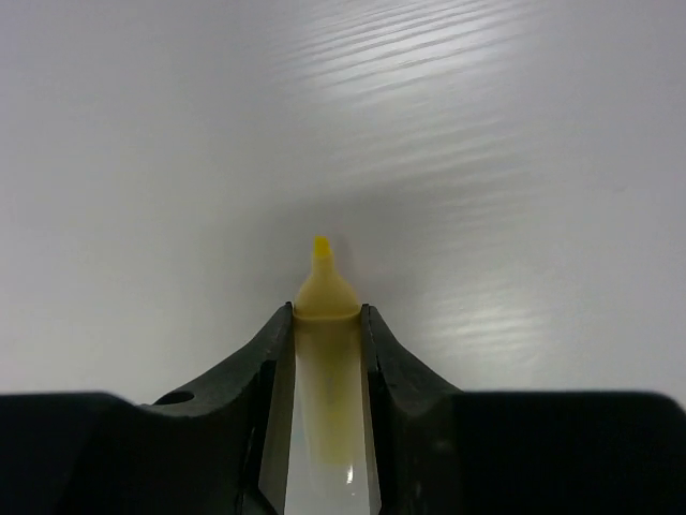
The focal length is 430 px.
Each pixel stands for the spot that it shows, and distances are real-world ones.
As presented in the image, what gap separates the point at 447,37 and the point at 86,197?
16.0 centimetres

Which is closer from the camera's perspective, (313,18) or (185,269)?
(313,18)

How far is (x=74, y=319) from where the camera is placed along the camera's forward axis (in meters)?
0.198

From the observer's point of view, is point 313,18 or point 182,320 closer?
point 313,18

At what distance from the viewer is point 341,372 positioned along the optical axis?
0.144 m

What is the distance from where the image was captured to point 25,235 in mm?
189

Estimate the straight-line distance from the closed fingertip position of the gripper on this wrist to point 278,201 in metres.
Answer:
0.053

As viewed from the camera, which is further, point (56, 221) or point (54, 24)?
point (56, 221)

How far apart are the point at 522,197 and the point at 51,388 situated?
9.33 inches

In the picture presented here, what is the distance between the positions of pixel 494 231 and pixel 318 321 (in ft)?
0.258

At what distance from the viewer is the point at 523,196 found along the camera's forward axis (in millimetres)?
160

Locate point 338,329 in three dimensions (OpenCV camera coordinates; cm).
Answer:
(-0.2, 2.3, 14.0)

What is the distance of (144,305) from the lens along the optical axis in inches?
7.53

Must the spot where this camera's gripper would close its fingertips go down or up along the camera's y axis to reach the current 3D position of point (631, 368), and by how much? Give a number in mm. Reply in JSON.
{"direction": "down", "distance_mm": 26}

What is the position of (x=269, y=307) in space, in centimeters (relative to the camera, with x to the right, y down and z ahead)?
(-3.3, 2.0, 18.4)

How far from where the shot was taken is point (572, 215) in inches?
6.31

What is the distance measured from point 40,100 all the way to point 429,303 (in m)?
0.180

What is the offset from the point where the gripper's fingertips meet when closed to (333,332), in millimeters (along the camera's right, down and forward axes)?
(2, 4, -10)

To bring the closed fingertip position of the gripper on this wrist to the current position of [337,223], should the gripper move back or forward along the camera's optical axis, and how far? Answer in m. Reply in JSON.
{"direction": "forward", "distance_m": 0.022}

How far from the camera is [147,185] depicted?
0.578 feet

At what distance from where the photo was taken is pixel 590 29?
14.4cm

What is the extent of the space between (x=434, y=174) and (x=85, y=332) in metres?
0.175

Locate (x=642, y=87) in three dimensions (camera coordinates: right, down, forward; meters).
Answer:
(0.104, -0.061, 0.146)

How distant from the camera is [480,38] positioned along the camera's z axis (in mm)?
148
